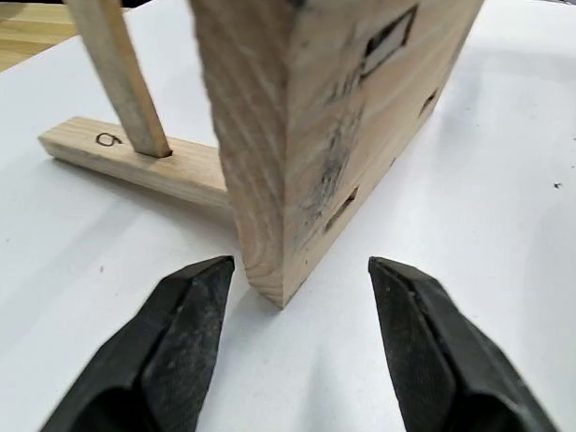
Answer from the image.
the point at (364, 53) depth estimate: 78 millimeters.
viewer distance to the point at (319, 114): 72 millimeters.
viewer distance to the point at (130, 225): 182 millimeters.
depth of the point at (466, 176): 207 millimeters.
depth reading for the point at (65, 153): 213 millimeters.
farther from lens, the point at (411, 419) or the point at (465, 113): The point at (465, 113).
